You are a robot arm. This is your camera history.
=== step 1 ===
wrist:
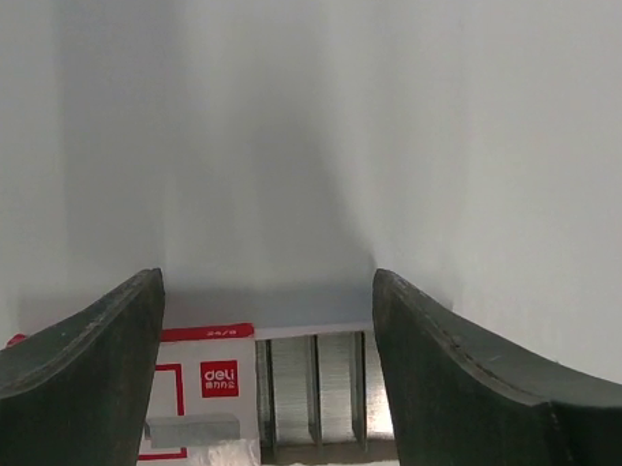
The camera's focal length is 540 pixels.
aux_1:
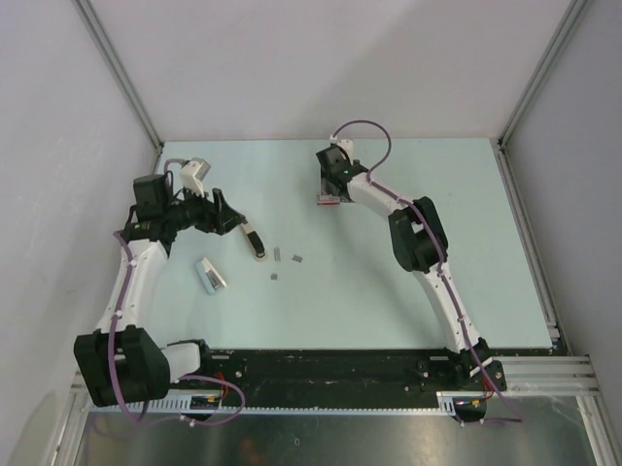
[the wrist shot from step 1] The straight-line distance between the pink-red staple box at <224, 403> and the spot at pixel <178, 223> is 5 cm.
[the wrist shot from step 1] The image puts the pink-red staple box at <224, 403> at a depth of 14 cm.
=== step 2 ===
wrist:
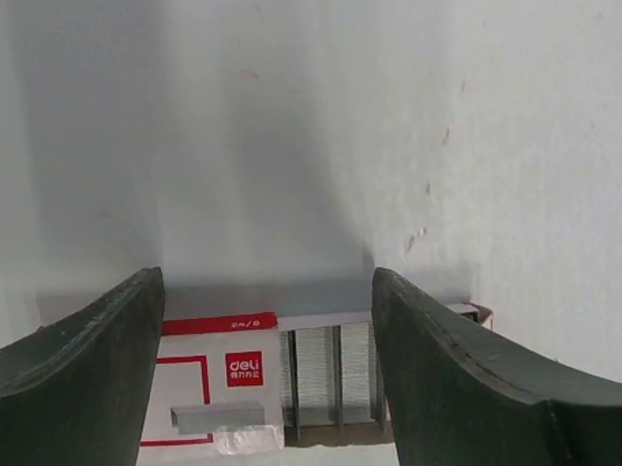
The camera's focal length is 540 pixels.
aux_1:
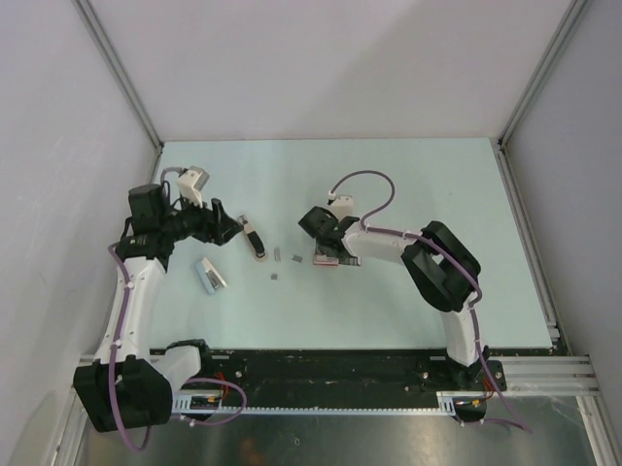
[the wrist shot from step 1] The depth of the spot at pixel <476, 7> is 14 cm.
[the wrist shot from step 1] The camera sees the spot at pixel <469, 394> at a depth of 8 cm.
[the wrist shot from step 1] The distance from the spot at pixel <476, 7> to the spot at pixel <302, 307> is 9 cm.
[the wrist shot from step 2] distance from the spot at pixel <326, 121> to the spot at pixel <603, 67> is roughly 8 cm
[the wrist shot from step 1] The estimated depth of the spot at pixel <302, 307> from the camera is 15 cm.
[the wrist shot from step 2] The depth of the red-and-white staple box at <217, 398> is 15 cm.
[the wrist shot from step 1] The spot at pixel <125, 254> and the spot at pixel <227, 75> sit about 5 cm from each other.
